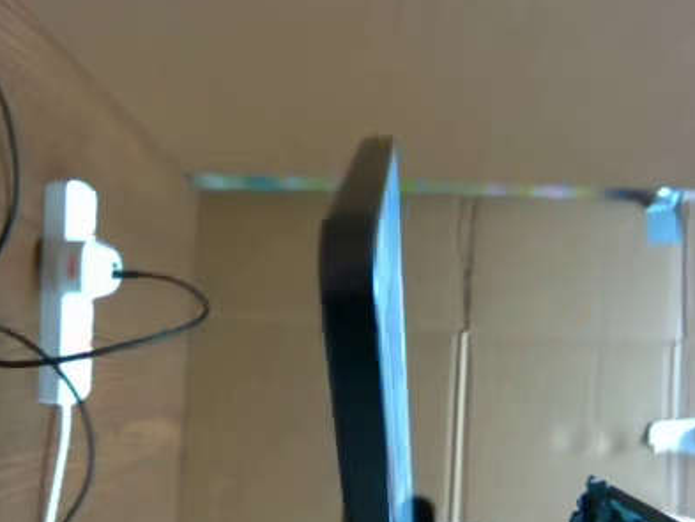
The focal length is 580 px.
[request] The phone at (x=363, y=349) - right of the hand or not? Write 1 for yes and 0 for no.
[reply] 1
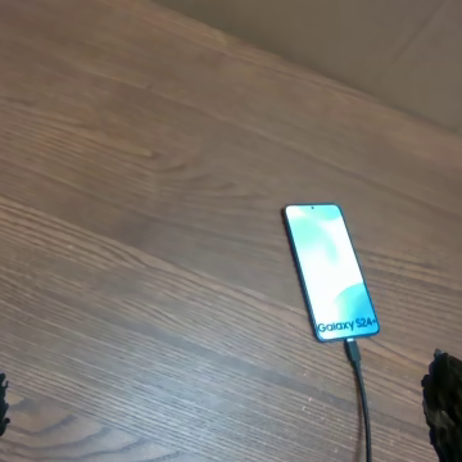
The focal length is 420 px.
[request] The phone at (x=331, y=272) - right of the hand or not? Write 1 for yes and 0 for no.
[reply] 1
